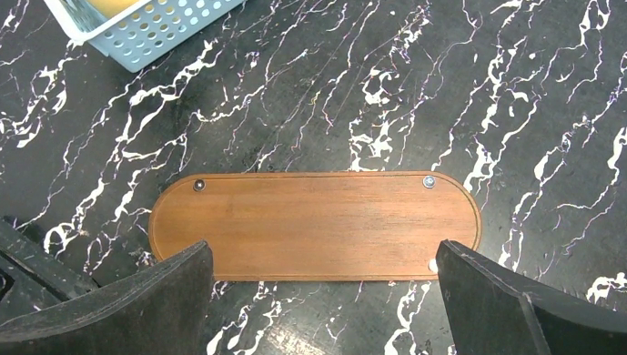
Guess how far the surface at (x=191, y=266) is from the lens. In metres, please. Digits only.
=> 0.125
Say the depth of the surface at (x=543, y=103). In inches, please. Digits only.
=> 15.7
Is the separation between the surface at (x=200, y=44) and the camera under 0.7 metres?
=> yes
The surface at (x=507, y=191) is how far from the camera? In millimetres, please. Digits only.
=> 380
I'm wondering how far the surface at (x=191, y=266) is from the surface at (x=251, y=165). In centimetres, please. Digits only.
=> 29.0
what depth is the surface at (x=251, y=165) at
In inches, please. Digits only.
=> 16.2
